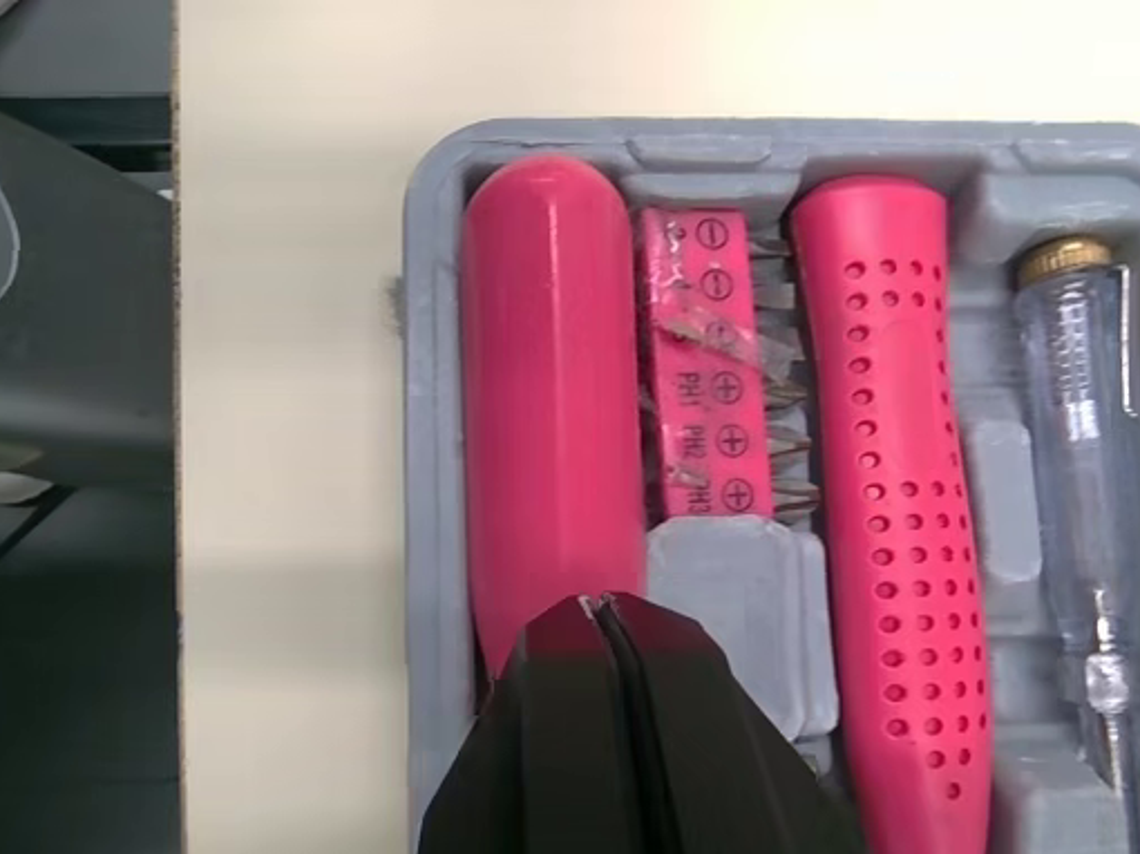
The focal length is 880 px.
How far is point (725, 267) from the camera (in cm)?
12.5
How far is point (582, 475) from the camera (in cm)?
10.9
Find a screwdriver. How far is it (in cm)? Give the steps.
Pixel: (870, 233)
Edge pixels: (835, 630), (982, 617)
Apparent size = sqrt((982 - 835)^2 + (630 - 617)^2) = 148 px
Real size: about 2.0 cm
Depth = focal length * real size / apparent size = 880 * 2.0 / 148 = 11.9 cm
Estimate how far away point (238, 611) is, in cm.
13.4
